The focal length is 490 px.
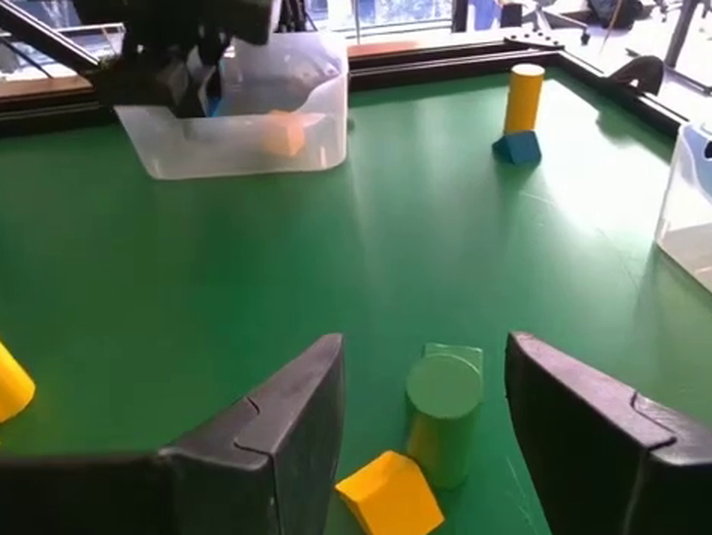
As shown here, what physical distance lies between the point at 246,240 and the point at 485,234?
17.6 cm

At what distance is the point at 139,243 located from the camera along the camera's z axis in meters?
0.370

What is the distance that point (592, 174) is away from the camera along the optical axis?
0.415 meters

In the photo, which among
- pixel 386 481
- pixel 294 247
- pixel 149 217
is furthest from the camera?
pixel 149 217

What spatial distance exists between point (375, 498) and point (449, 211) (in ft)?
0.784

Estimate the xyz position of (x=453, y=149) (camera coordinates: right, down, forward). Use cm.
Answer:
(9.2, -11.0, 45.8)

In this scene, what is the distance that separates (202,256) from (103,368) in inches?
4.01

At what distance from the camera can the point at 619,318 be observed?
0.288 m

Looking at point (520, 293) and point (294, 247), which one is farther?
point (294, 247)

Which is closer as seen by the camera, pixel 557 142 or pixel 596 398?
pixel 596 398

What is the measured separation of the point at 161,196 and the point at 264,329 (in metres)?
0.188

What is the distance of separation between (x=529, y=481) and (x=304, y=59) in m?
0.433

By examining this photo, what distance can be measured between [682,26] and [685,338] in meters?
3.478

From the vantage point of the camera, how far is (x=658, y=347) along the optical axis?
269 mm

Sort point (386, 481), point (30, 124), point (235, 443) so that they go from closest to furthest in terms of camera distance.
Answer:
1. point (235, 443)
2. point (386, 481)
3. point (30, 124)

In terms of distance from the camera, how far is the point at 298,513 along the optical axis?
2.77 inches

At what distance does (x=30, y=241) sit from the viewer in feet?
1.244

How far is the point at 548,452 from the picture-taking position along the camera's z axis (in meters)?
0.081

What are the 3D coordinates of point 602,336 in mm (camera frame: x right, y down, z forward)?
(145, 40, 279)

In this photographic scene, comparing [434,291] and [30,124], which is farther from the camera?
[30,124]

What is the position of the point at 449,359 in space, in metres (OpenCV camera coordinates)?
(0.038, 0.037, 0.198)

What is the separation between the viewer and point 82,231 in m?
0.386

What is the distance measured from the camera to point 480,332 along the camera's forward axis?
0.939 ft
